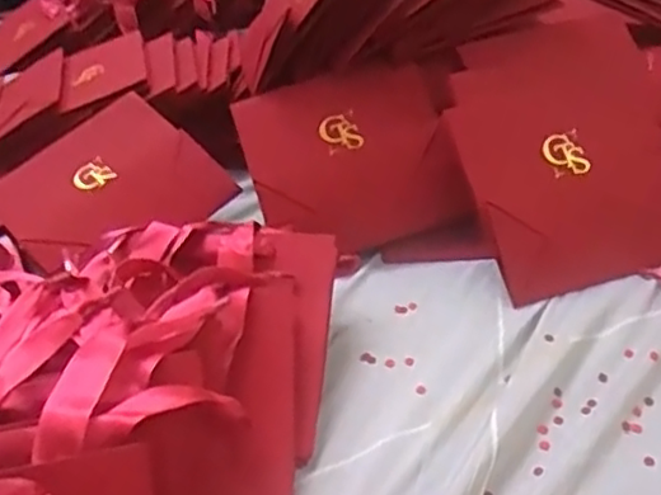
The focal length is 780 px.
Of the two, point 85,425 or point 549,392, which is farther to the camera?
point 549,392

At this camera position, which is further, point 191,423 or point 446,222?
point 446,222

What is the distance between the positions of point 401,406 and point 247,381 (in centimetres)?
8.6

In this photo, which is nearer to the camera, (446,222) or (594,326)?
(594,326)

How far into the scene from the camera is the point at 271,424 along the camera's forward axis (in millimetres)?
398

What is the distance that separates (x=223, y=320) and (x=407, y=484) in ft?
0.414

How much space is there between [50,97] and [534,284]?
0.434m

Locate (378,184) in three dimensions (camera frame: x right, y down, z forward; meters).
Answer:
(0.034, -0.044, 0.549)

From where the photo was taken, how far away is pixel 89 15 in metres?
0.874

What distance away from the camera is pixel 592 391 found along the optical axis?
0.422m

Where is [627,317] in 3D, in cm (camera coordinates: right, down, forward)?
(17.9, 4.2, 46.1)

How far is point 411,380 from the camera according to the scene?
0.446 m

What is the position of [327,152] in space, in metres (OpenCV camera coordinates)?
(-0.002, -0.068, 0.561)

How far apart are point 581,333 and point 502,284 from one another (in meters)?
0.064

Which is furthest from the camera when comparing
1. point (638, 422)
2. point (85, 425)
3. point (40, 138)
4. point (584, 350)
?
point (40, 138)

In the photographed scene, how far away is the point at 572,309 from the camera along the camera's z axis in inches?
18.54

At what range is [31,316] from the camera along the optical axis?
404 mm

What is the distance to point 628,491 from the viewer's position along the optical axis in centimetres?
37.0

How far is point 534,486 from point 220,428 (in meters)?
0.155

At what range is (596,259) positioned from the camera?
0.490m

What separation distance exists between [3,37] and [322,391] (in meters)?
0.696

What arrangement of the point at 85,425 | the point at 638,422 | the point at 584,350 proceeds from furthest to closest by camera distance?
the point at 584,350 → the point at 638,422 → the point at 85,425

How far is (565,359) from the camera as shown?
438mm
